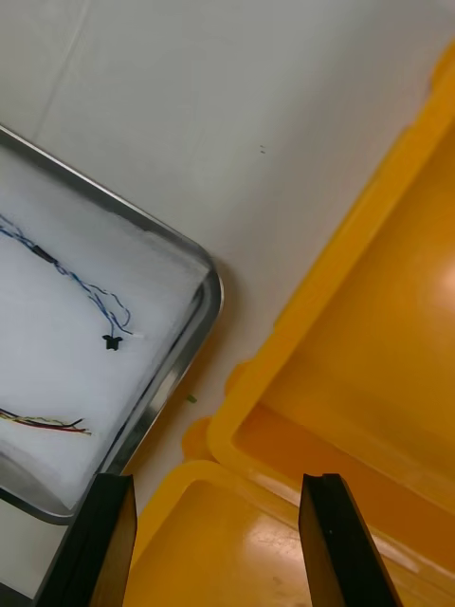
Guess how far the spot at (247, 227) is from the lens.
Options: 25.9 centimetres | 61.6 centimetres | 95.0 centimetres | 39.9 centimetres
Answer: 25.9 centimetres
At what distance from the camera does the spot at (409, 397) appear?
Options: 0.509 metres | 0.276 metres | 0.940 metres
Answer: 0.276 metres
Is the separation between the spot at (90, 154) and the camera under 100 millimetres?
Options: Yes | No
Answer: No
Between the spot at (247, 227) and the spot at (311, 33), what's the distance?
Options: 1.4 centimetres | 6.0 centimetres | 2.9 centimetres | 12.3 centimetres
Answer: 12.3 centimetres
